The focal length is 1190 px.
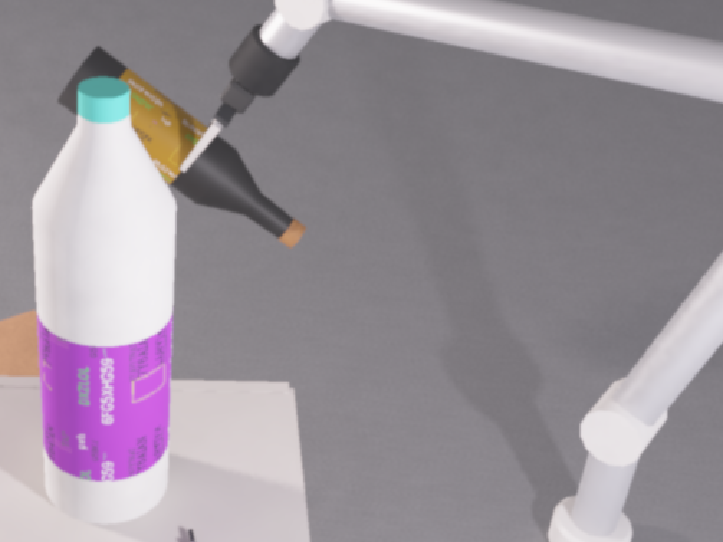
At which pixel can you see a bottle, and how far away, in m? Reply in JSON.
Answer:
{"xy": [177, 141], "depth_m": 1.263}

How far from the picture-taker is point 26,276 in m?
1.504

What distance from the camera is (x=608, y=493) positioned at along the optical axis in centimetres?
115.4

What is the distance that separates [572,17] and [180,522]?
528 millimetres

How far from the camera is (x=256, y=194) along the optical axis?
51.46 inches

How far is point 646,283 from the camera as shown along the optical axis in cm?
165.8

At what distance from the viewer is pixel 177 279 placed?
5.044 feet

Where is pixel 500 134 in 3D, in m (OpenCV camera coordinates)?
(0.232, -0.228, 2.004)

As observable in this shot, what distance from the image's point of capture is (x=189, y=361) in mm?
1397

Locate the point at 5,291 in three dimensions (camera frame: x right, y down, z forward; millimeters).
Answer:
(-449, 25, 1472)

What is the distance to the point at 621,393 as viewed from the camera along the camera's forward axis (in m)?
1.104

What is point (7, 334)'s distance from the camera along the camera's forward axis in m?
1.242

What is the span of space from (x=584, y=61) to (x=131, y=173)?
18.03 inches
